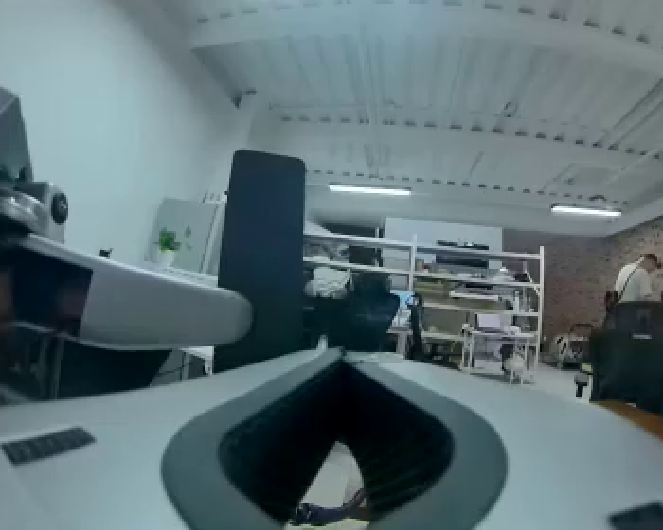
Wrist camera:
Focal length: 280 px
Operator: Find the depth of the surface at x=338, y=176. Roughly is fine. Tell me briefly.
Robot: 4.1 m.
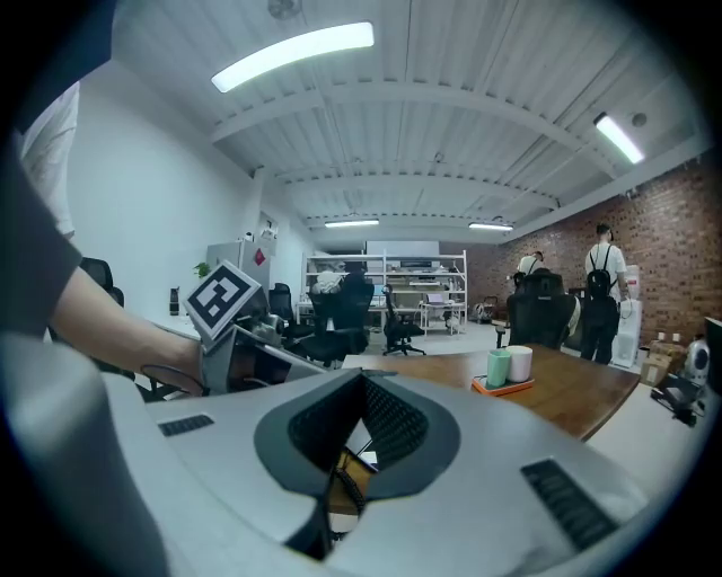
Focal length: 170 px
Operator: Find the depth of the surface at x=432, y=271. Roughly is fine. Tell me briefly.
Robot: 3.7 m.
